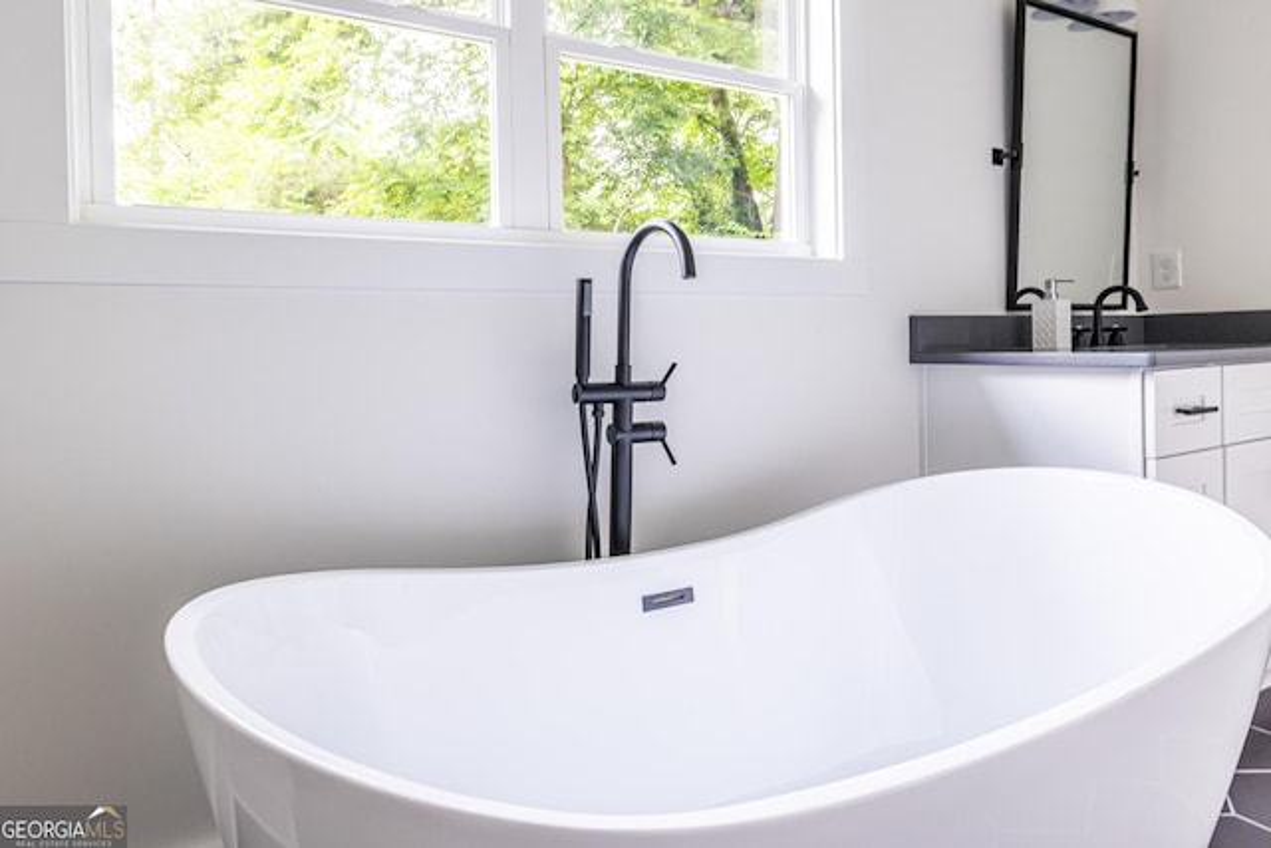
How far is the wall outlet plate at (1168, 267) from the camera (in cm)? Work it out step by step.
Edge pixels: (1166, 249), (1166, 290)
Physical size ~ 12.8 cm
Size in pixels = 290 - 249 = 41 px
Focal length ~ 930 px
Distance from the camera = focal length * physical size / size in pixels = 930 * 12.8 / 41 = 290.3 cm
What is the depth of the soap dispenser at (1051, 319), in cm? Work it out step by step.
Edge pixels: (1051, 278), (1051, 352)
Physical size ~ 19.3 cm
Size in pixels = 352 - 278 = 74 px
Distance from the camera = focal length * physical size / size in pixels = 930 * 19.3 / 74 = 242.6 cm
